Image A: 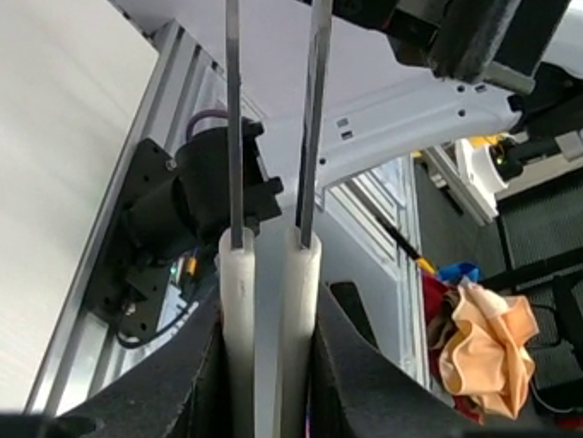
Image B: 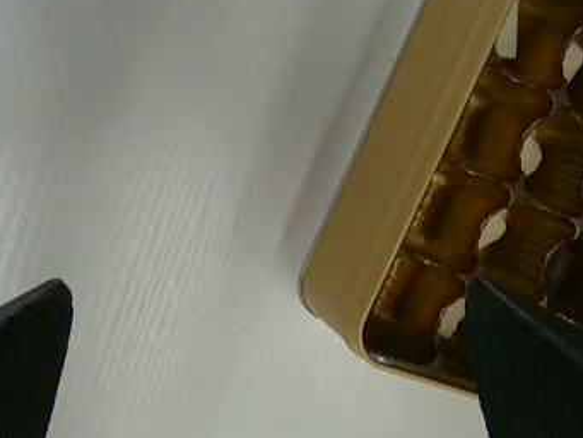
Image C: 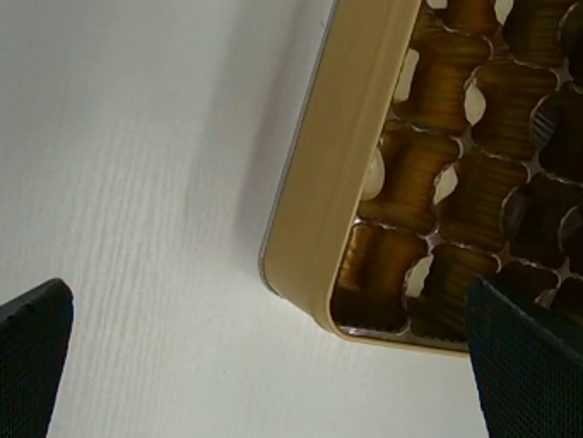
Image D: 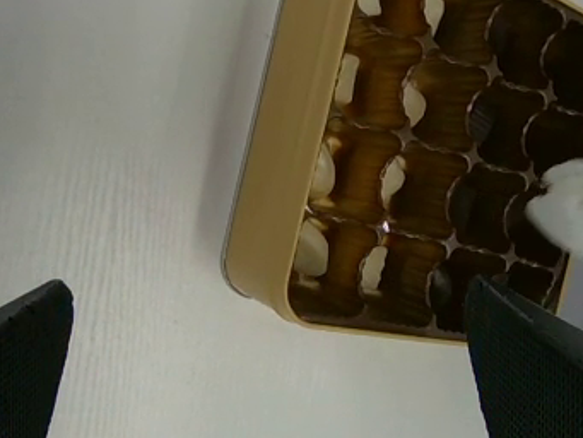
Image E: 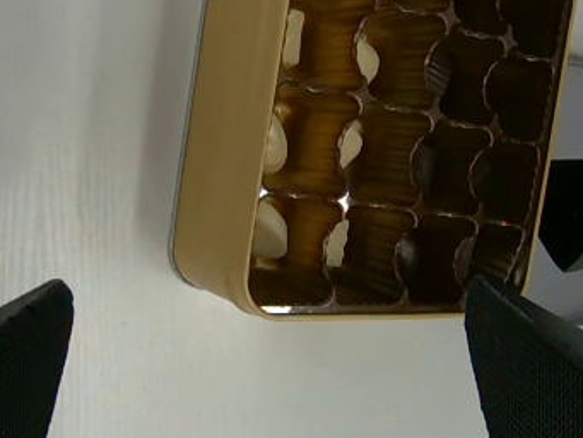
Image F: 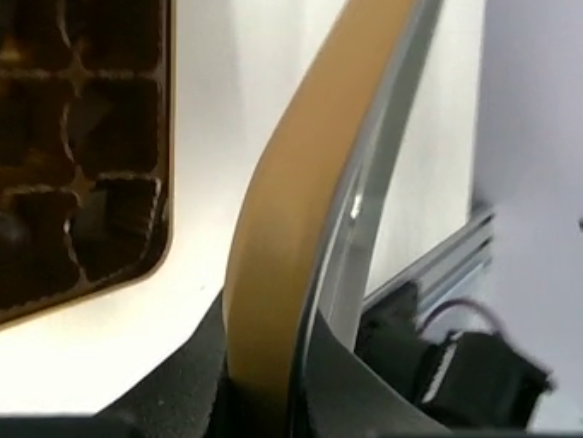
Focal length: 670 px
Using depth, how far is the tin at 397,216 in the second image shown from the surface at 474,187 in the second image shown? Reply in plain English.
The surface at 474,187 in the second image shown lies at a distance from the tin at 397,216 in the second image shown of about 0.055 meters.
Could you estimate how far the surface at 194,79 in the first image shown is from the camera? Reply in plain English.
The camera's distance to the surface at 194,79 in the first image shown comes out to 0.767 meters.
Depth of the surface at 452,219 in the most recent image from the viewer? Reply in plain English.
The scene depth at the surface at 452,219 in the most recent image is 0.743 meters.
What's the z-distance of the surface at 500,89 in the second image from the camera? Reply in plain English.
The picture puts the surface at 500,89 in the second image at a depth of 0.300 meters.
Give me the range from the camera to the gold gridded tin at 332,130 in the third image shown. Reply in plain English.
The distance from the camera to the gold gridded tin at 332,130 in the third image shown is 0.277 meters.
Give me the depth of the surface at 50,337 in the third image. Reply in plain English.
From the lens, the surface at 50,337 in the third image is about 0.134 meters away.
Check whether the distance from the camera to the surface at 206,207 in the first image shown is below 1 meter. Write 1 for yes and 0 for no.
1
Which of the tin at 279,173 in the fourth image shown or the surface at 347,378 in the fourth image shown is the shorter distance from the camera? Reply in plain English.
From the camera's viewpoint, the closer of the tin at 279,173 in the fourth image shown and the surface at 347,378 in the fourth image shown is the tin at 279,173 in the fourth image shown.
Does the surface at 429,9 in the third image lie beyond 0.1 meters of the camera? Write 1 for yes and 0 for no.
1
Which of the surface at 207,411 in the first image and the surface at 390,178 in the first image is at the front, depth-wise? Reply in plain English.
Of the surface at 207,411 in the first image and the surface at 390,178 in the first image, the one in front from the camera's view is the surface at 207,411 in the first image.
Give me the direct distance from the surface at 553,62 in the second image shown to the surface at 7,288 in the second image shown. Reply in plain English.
The distance of the surface at 553,62 in the second image shown from the surface at 7,288 in the second image shown is about 0.250 meters.
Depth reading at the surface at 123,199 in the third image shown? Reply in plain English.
The scene depth at the surface at 123,199 in the third image shown is 0.269 meters.
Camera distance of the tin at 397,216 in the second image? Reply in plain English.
The tin at 397,216 in the second image sits 0.272 meters from the camera.
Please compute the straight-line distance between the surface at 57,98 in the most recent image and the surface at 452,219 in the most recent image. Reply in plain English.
From the surface at 57,98 in the most recent image to the surface at 452,219 in the most recent image it is 0.562 meters.
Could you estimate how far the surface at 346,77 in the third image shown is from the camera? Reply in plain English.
Relative to the camera, the surface at 346,77 in the third image shown sits at a depth of 0.276 meters.
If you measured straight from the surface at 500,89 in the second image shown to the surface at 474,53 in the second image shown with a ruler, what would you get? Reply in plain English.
The estimated distance from the surface at 474,53 in the second image shown to the surface at 500,89 in the second image shown is 0.043 meters.
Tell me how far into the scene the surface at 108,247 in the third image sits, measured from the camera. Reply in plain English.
The distance between the lens and the surface at 108,247 in the third image is 0.271 meters.
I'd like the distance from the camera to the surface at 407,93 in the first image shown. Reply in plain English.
The surface at 407,93 in the first image shown sits 0.505 meters from the camera.
